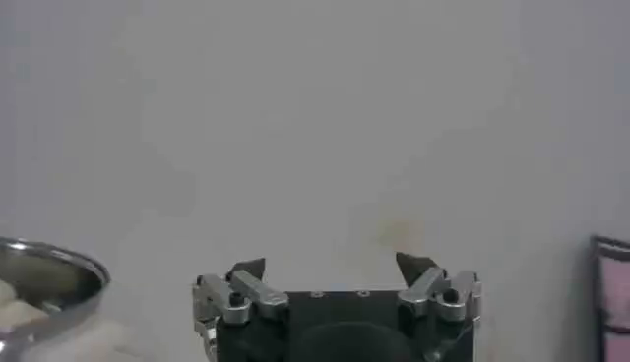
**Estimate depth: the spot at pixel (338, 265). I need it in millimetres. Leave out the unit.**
600

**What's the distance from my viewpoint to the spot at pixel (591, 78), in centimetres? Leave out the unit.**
59

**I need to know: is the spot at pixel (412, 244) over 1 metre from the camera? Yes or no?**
no

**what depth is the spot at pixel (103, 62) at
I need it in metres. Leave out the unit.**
0.62

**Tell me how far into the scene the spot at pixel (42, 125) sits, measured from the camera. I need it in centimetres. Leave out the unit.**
61

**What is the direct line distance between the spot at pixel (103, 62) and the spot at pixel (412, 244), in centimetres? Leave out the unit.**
69

